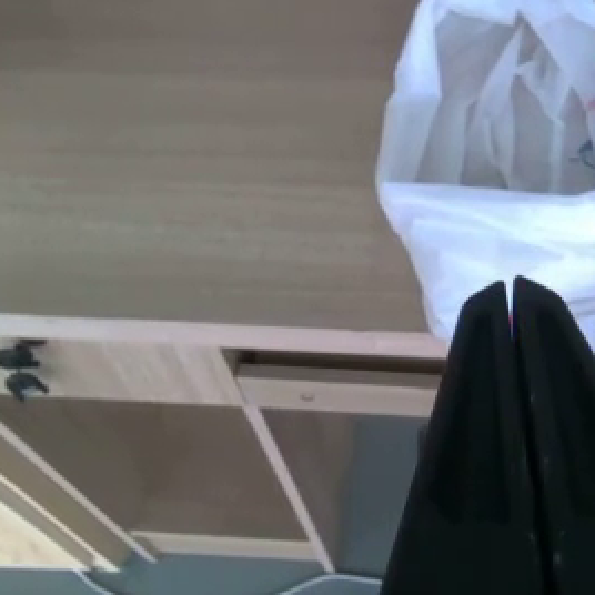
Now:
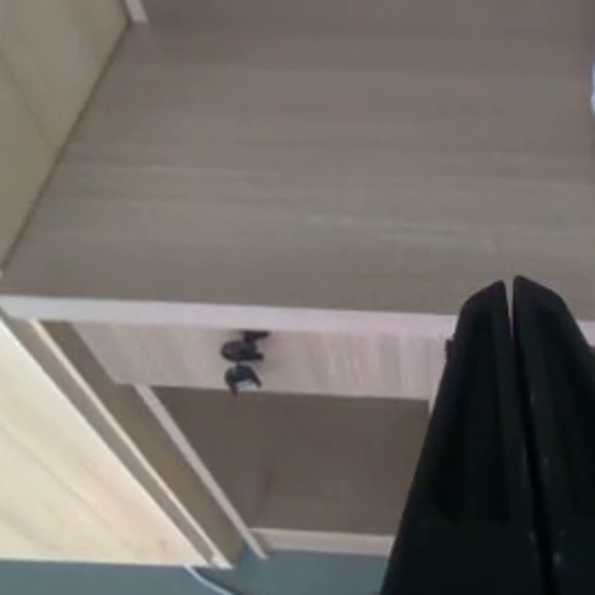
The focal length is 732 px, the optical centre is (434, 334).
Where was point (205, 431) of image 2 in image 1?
[48, 438]
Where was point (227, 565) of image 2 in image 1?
[113, 568]
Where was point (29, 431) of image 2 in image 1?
out of view
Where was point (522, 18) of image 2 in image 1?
[344, 22]
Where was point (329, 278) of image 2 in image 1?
[92, 286]
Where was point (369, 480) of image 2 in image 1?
[254, 483]
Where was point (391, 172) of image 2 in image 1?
[177, 178]
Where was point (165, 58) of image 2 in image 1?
out of view
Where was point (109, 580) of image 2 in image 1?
out of view
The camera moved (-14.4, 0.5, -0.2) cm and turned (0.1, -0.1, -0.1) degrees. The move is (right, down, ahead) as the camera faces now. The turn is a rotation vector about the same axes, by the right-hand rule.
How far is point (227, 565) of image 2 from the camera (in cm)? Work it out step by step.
Match in image 1: (113, 568)
Lens distortion: small
With the camera's turn undone = (113, 568) rotated by (-0.1, 0.1, 0.1) degrees = (114, 569)
Parallax in x = 114 − 227 = -113 px
Pixels from centre = 114 − 434 = -320 px
Depth = (focal length × move right − pixels from centre × move ahead) / parallax = (732 × (-14.4) − (-320) × (-0.2)) / (-113) = (-10540.8 − 64) / (-113) = -10604.8 / (-113) = 93.8 cm
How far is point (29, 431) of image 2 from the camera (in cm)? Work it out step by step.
Match in image 1: out of view, so can't triangulate
Depth ≈ 59.1 cm
